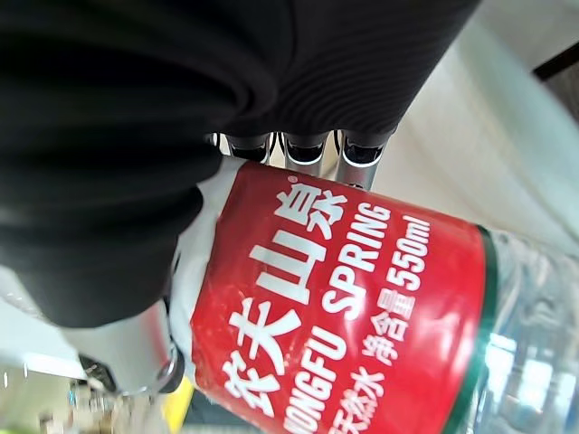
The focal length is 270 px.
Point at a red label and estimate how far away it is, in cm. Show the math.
Location: (335, 321)
Endpoints: (204, 281), (471, 353)
Size in pixels = √((471 - 204)² + (353 - 281)²) = 277 px
Actual size ≈ 7.2 cm
Distance = focal length × actual size / size in pixels = 270 × 7.2 / 277 = 7.0 cm
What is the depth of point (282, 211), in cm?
8.4
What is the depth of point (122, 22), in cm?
3.3
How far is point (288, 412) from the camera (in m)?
0.073
